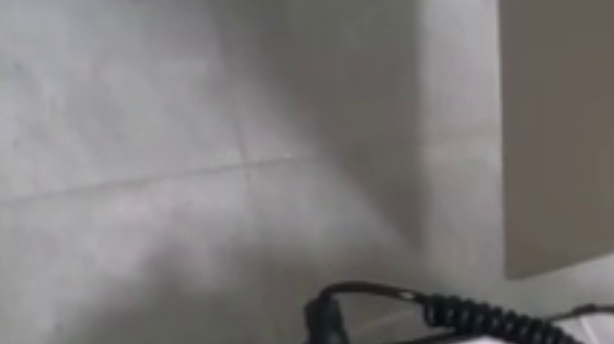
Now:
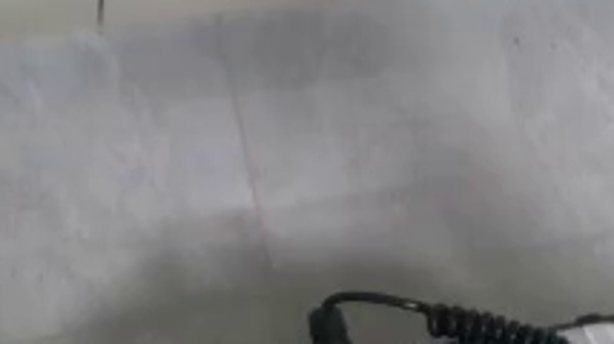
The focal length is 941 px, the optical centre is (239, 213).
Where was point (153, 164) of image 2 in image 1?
[127, 38]
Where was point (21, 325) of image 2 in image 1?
out of view
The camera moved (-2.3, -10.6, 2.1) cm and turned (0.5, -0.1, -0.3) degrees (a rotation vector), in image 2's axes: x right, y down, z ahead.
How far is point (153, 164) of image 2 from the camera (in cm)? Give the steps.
In image 1: (127, 38)
Lens distortion: small
With the camera's turn undone = (127, 38) rotated by (-0.5, 0.1, 0.3) degrees = (130, 46)
Disparity in y = 46 - 164 = -118 px
Pixels from centre = 46 - 213 = -167 px
Depth = (focal length × move down - pixels from centre × move ahead) / disparity = (941 × (-10.6) - (-167) × 2.1) / (-118) = (-9974.6 - (-350.7)) / (-118) = -9623.9 / (-118) = 81.6 cm
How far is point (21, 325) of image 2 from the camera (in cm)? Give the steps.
In image 1: out of view, so can't triangulate
Depth by eye ≈ 76.3 cm
